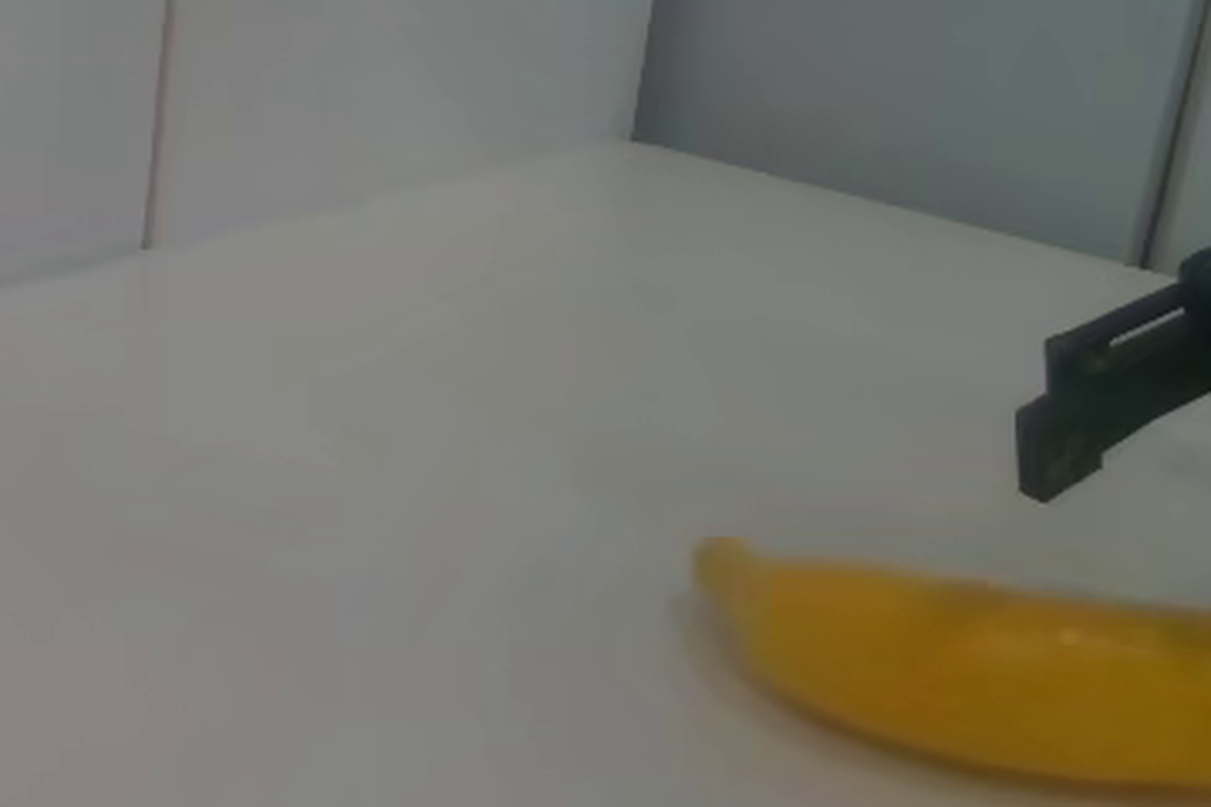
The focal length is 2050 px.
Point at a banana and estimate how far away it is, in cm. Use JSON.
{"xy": [1077, 690], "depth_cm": 43.4}
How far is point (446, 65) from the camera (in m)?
0.848
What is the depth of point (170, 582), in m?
0.479
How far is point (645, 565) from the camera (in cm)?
51.9
